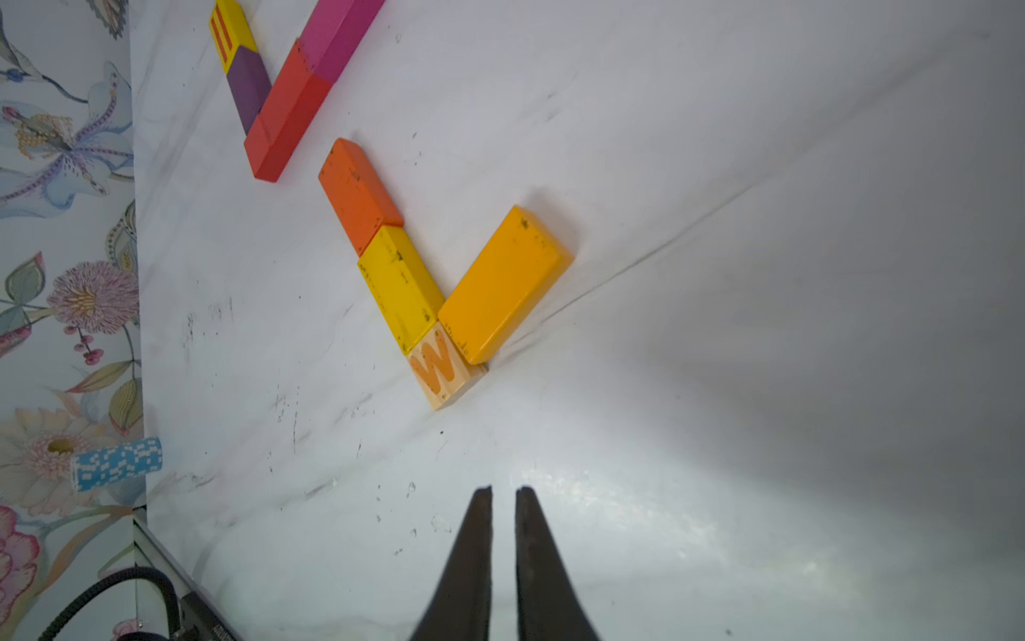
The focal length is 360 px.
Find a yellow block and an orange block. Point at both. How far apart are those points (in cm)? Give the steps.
Yellow block: pixel (525, 259), depth ≈ 13.9 cm
Orange block: pixel (357, 194), depth ≈ 19.1 cm
Offset across the image ≈ 9.4 cm
Depth offset = 19.1 - 13.9 = 5.2 cm
Total distance = sqrt(offset across the image^2 + depth offset^2) = sqrt(9.4^2 + 5.2^2) = 10.7 cm
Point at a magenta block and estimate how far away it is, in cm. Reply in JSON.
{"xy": [322, 34], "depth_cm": 20.4}
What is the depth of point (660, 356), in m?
0.128
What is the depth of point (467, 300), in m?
0.154
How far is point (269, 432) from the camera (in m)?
0.284
